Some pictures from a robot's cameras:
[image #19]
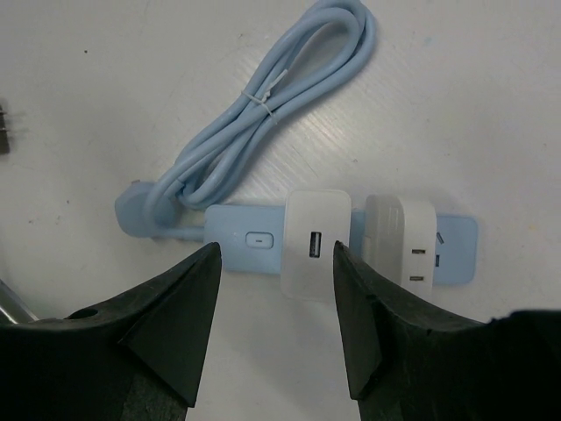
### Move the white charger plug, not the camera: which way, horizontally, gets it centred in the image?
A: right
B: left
B

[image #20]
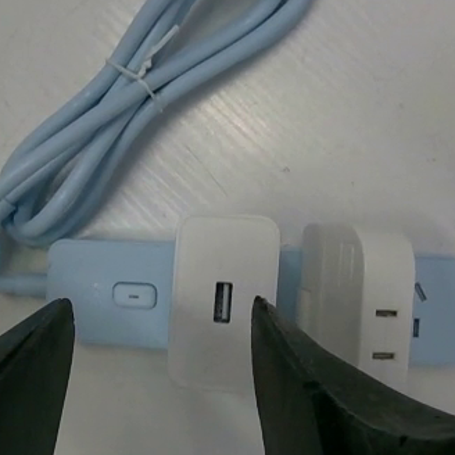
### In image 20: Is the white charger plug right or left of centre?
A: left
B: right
B

